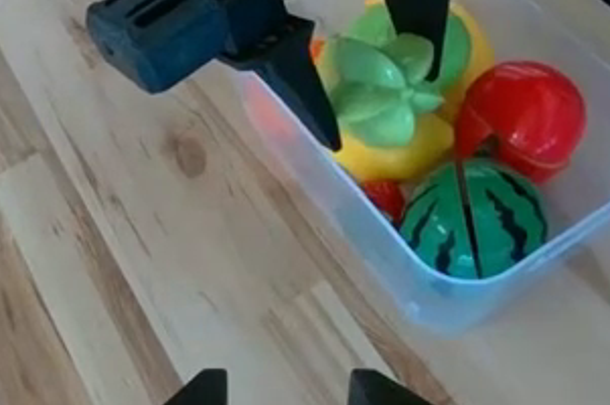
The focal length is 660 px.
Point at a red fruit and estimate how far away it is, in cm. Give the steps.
Location: (525, 108)
Opposite edges: (467, 99), (581, 137)
Span in the image = sqrt((581 - 467)^2 + (137 - 99)^2) = 120 px
Real span: about 5.4 cm
Depth = focal length * real span / span in the image = 660 * 5.4 / 120 = 29.7 cm
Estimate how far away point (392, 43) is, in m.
0.265
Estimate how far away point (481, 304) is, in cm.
29.4
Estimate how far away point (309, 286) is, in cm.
32.9
